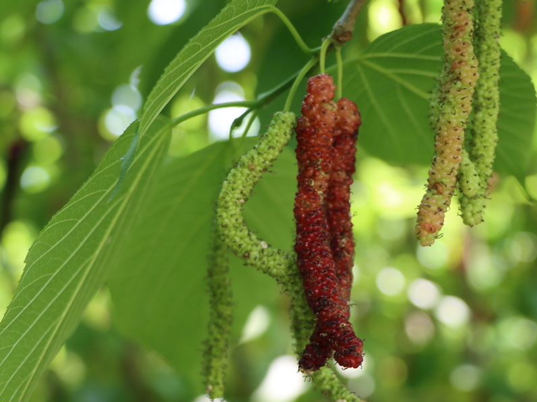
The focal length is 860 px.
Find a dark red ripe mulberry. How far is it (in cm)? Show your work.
Position in the image: (319, 227)
Edge pixels: (317, 76), (329, 357)
Apparent size = sqrt((329 - 317)**2 + (357 - 76)**2) = 281 px
Real size ~ 9.0 cm
Depth = focal length * real size / apparent size = 860 * 9.0 / 281 = 27.5 cm
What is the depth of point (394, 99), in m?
0.38
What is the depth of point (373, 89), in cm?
37.7
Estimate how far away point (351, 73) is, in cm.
37.4
